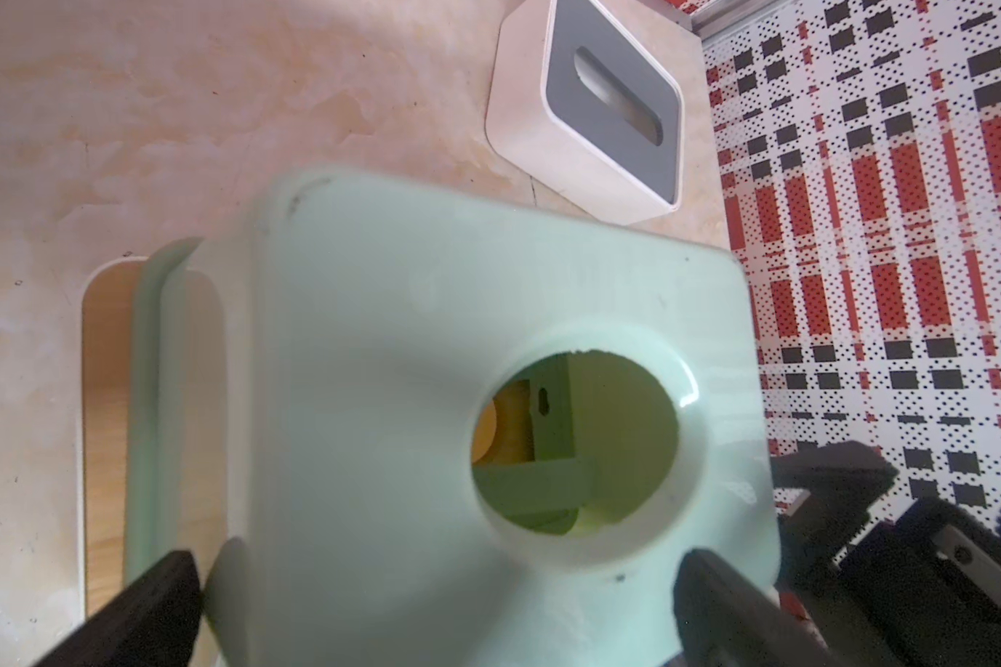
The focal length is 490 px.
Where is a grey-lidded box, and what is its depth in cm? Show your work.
Location: (610, 90)
Edges: (501, 29), (677, 205)
Apparent size = √((677 - 501)² + (205 - 29)²) = 249 px
True size ≈ 19.9 cm
Depth = focal length × true size / apparent size = 490 × 19.9 / 249 = 39.2 cm
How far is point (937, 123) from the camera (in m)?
0.504
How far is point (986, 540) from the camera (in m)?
0.180
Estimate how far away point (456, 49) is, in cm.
37.4
